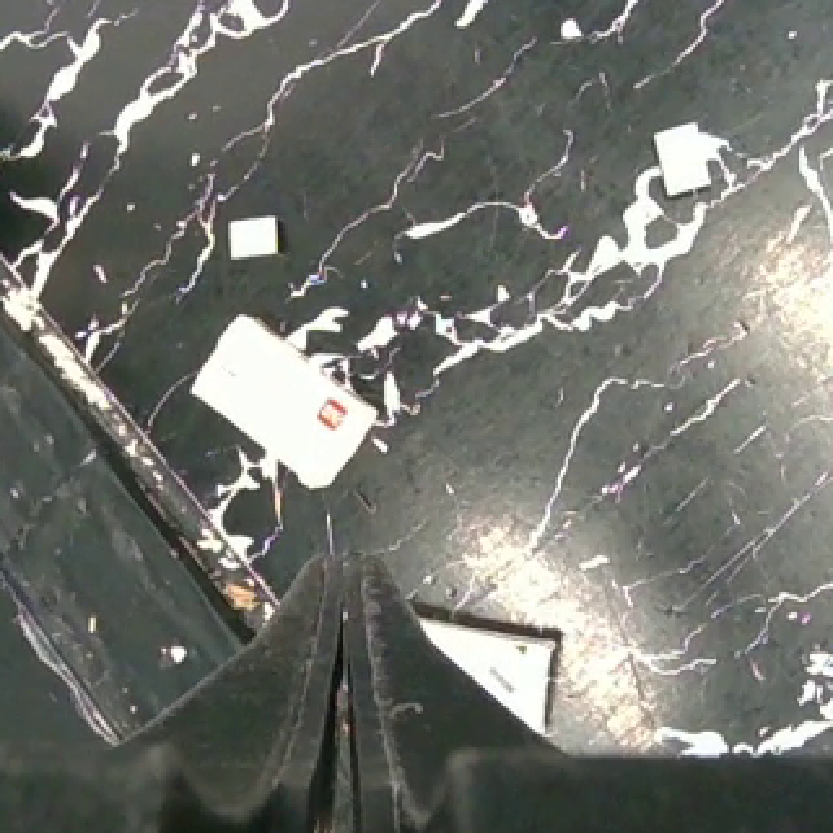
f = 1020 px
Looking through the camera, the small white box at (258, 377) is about 13 inches away.
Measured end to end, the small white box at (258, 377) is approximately 2 inches.
